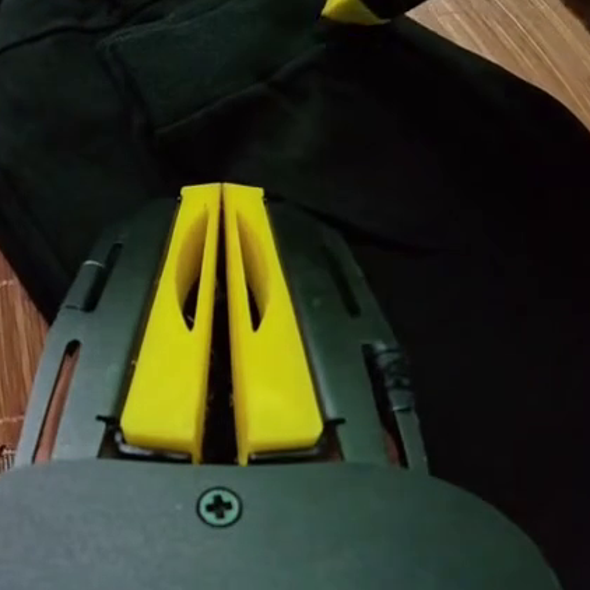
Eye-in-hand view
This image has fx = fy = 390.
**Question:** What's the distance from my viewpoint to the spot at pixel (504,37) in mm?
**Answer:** 296 millimetres.

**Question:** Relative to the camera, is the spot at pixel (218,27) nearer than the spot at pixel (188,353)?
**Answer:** No.

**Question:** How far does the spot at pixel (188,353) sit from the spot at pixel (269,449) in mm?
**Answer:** 24 millimetres.

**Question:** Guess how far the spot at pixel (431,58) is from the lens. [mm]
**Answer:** 210 millimetres.

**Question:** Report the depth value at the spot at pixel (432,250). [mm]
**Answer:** 195 millimetres.

